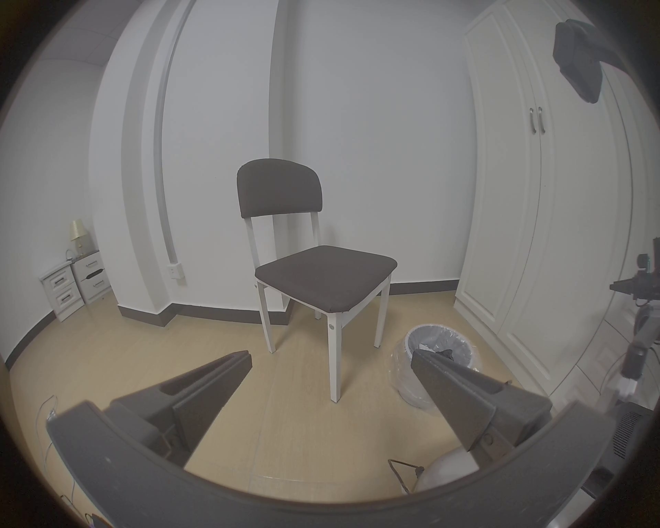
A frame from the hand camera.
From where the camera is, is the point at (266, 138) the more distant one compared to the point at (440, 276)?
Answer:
no
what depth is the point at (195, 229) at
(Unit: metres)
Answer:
approximately 0.75 m
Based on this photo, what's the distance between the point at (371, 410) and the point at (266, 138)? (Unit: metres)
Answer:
approximately 1.11 m
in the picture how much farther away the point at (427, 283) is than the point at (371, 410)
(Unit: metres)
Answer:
approximately 0.69 m
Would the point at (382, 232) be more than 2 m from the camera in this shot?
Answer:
no
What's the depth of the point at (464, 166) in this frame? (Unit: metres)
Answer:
approximately 0.88 m
